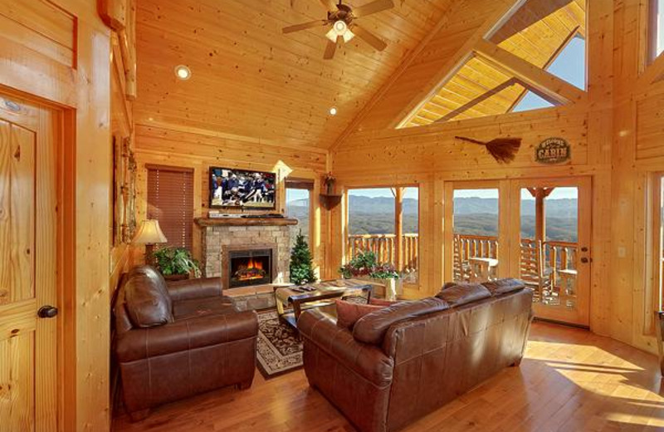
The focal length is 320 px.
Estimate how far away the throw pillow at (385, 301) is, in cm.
271.9
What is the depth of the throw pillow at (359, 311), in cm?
234.0
